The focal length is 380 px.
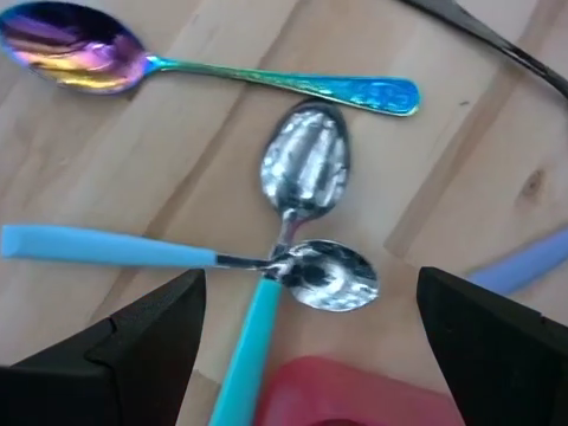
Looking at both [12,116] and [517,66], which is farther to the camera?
[517,66]

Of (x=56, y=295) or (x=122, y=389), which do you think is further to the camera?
(x=56, y=295)

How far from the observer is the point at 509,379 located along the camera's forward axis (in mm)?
71

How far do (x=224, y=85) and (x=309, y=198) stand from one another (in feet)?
0.210

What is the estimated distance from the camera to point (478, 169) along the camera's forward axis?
0.188 m

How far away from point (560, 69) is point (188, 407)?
0.244 meters

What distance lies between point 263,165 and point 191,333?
0.308ft

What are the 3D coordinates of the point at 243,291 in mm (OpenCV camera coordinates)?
(-19, 36, 177)

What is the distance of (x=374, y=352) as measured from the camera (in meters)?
0.185

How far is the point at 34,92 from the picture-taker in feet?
0.540

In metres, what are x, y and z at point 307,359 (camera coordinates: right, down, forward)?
(0.011, 0.069, 0.181)

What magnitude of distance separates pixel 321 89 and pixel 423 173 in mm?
63

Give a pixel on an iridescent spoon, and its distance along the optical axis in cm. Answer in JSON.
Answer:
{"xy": [192, 65], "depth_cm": 17.0}

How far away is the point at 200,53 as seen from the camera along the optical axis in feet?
0.565

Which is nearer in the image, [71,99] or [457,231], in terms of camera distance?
[71,99]

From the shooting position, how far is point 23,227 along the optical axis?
0.157m

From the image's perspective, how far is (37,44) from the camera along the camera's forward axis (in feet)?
0.478

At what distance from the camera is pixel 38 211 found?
16.6cm
